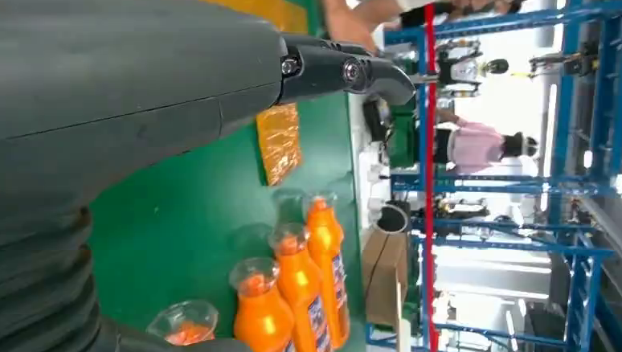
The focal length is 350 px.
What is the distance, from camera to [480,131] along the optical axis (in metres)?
2.275

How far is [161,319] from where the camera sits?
319 mm

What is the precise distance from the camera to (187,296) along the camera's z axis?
1.191 feet

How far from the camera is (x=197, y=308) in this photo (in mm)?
333
